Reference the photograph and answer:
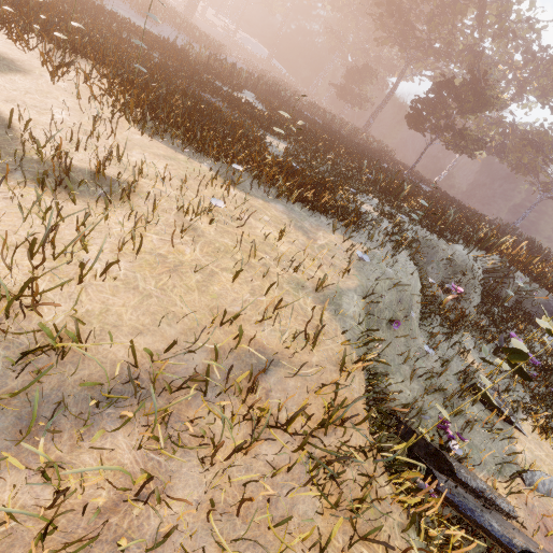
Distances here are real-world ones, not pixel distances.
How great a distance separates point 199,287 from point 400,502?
2.69 m

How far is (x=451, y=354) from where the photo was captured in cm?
747

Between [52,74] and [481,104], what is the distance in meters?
29.1

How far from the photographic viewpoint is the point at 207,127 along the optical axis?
7478 mm

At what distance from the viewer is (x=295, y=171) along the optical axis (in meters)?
8.03

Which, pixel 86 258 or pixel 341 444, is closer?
pixel 341 444

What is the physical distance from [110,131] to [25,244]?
3.33 m

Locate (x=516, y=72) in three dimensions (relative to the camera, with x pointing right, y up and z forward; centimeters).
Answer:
(2912, 2467, 4184)

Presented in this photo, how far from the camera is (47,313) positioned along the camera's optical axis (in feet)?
8.69

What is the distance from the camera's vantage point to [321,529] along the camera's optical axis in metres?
2.61

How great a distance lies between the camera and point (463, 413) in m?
5.80

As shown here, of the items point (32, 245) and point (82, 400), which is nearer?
point (82, 400)

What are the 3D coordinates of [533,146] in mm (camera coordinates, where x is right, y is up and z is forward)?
(26304, 13269, 35416)

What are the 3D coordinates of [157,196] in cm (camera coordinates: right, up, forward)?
(-165, 111, 477)

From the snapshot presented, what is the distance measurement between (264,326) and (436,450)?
2.37 meters

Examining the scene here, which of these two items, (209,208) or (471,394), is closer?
(209,208)

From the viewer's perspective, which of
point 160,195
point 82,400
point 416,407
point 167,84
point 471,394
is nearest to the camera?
point 82,400

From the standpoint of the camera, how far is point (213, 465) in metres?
2.33

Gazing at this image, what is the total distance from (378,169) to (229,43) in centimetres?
5427

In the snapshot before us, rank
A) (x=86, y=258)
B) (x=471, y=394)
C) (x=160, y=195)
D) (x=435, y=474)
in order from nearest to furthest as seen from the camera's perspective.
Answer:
(x=86, y=258) < (x=435, y=474) < (x=160, y=195) < (x=471, y=394)

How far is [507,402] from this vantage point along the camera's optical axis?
6.92 metres

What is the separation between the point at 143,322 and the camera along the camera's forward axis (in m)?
2.97

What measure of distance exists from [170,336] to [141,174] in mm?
2888
